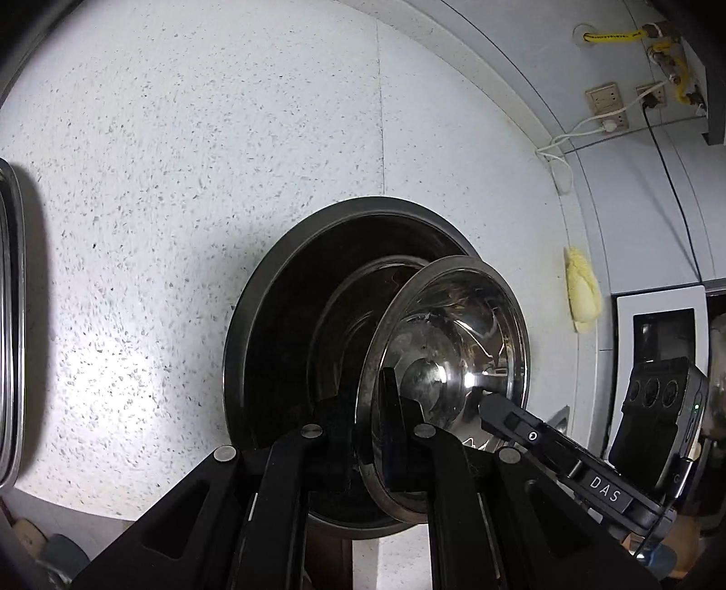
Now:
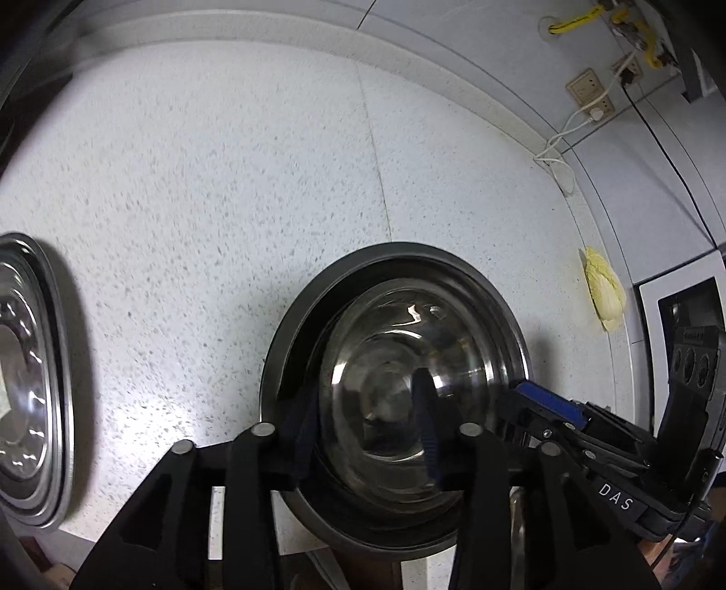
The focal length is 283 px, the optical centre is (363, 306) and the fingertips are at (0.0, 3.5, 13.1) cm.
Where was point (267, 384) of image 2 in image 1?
[235, 334]
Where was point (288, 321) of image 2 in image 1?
[265, 267]
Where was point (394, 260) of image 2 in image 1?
[391, 218]
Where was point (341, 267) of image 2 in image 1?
[330, 216]
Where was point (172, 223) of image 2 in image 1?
[154, 150]
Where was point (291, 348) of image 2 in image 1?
[264, 298]
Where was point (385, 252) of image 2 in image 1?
[380, 207]
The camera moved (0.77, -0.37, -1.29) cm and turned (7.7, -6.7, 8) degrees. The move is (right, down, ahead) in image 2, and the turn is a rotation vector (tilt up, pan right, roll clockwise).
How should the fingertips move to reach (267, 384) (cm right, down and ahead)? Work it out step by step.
Same point in image 1: (235, 334)
Lens distortion: too large to triangulate
Estimated depth ≈ 10.9 cm
Right of the camera ≈ -4.0 cm
Down from the camera ≈ 3.2 cm
From the fingertips = (right, down, depth) - fingertips = (-4.0, 3.2, 10.9) - (0.0, 3.5, 13.1) = (-4.0, -0.3, -2.2) cm
If I closed now, would that point be between the fingertips? maybe
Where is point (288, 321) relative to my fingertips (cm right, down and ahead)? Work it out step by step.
Same point in image 1: (265, 267)
Lens distortion: too large to triangulate
Estimated depth ≈ 12.0 cm
Right of the camera = (x - centre x) * depth / focal length = (288 - 363) * 12.0 / 283 = -3.2 cm
Down from the camera = (y - centre y) * depth / focal length = (321 - 306) * 12.0 / 283 = 0.6 cm
From the fingertips = (right, down, depth) - fingertips = (-3.2, 0.6, 12.0) - (0.0, 3.5, 13.1) = (-3.2, -2.9, -1.1) cm
If I closed now, would that point be between the fingertips? no
